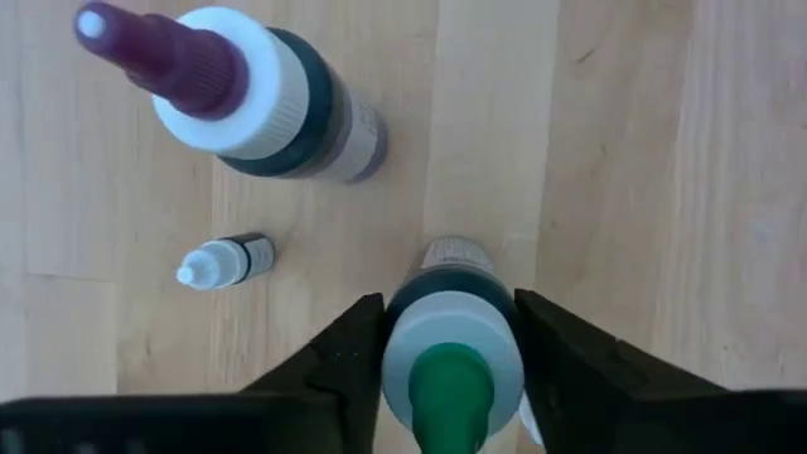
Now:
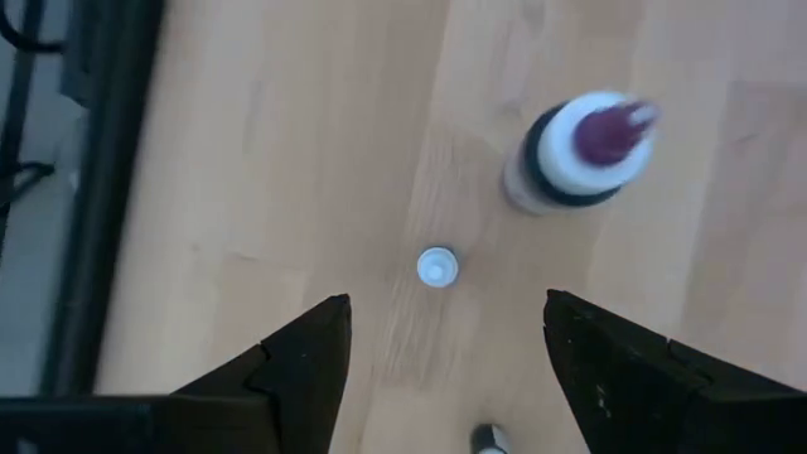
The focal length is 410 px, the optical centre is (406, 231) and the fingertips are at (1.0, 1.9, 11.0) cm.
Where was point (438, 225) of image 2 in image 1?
[246, 212]
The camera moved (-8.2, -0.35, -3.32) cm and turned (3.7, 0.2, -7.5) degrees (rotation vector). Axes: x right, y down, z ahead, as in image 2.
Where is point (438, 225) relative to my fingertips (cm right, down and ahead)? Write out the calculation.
Match in image 1: (246, 212)
Lens distortion: small
Corrected for the turn = (246, 212) rotated by (-3.7, -0.2, 7.5) degrees = (247, 218)
Parallax in x = 247 - 438 = -191 px
Pixels from centre = 247 - 406 = -159 px
Depth = (focal length · move right - pixels from centre · move ahead) / parallax = (410 · (-8.2) - (-159) · (-3.32)) / (-191) = (-3362 - 527.88) / (-191) = -3889.88 / (-191) = 20.4 cm
Right of the camera = (x - centre x) · depth / focal length = (438 - 406) · 20.4 / 410 = 1.6 cm
Down from the camera = (y - centre y) · depth / focal length = (225 - 231) · 20.4 / 410 = -0.3 cm
From the fingertips = (right, down, depth) - fingertips = (1.6, -0.3, 20.4) - (1.0, 1.9, 11.0) = (0.6, -2.2, 9.4) cm
Would the fingertips close on that exact spot? no
